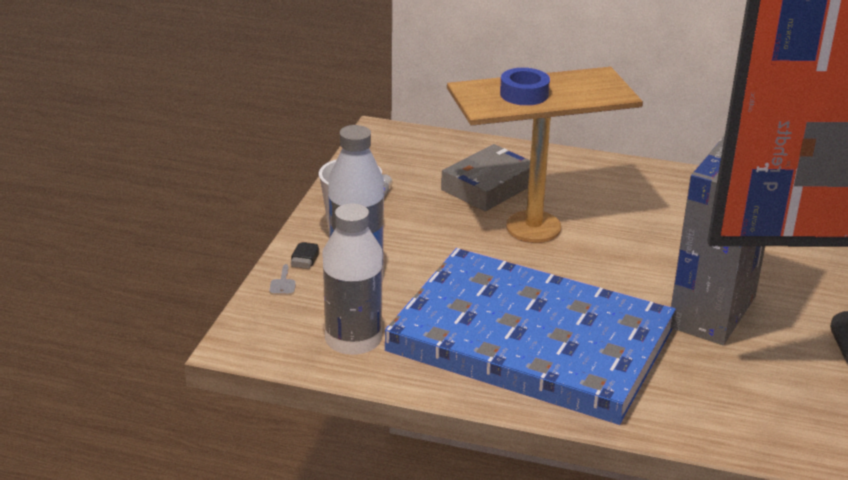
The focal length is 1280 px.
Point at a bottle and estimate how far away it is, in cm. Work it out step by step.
Location: (352, 283)
Edge pixels: (323, 279), (381, 279)
Apparent size = 381 - 323 = 58 px
Real size ≈ 5.3 cm
Distance from the camera = focal length * real size / apparent size = 1280 * 5.3 / 58 = 117.0 cm
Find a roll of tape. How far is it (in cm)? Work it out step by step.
Location: (524, 86)
Edge pixels: (500, 86), (548, 86)
Apparent size = 548 - 500 = 48 px
Real size ≈ 4.8 cm
Distance from the camera = focal length * real size / apparent size = 1280 * 4.8 / 48 = 128.0 cm
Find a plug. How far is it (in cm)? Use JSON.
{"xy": [304, 255], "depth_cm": 133.4}
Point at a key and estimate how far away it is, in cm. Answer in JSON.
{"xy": [283, 284], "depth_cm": 130.4}
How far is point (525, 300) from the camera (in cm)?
124.9
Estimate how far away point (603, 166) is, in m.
1.531
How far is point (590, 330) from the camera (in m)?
1.210
